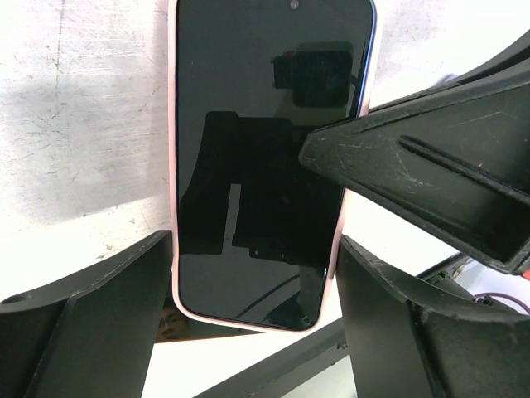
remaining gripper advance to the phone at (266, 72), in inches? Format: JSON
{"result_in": 1.4}
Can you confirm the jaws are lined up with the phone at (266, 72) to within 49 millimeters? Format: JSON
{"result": false}
